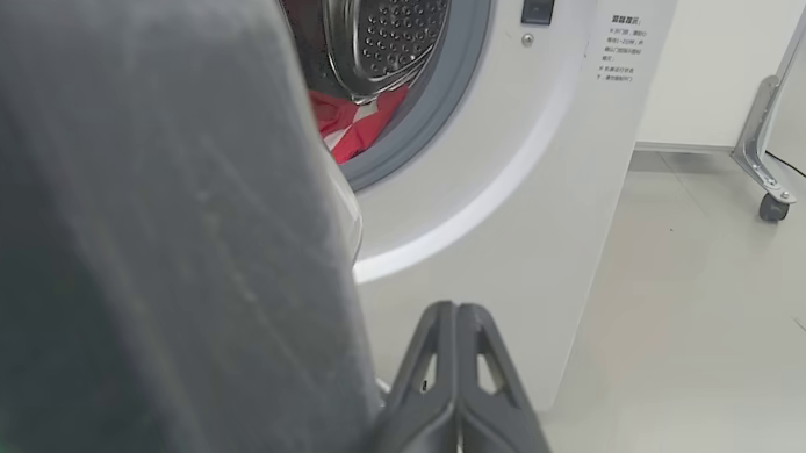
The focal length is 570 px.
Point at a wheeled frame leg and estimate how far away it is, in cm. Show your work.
Pixel: (779, 199)
Edges: (753, 103), (769, 220)
Size in the image = sqrt((769 - 753)^2 + (220 - 103)^2) = 118 px
Physical size: about 22.7 cm
Depth = focal length * physical size / size in the image = 570 * 22.7 / 118 = 109.7 cm
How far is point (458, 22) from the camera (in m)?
0.358
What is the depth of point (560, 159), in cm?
41.0
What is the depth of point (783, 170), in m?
1.186
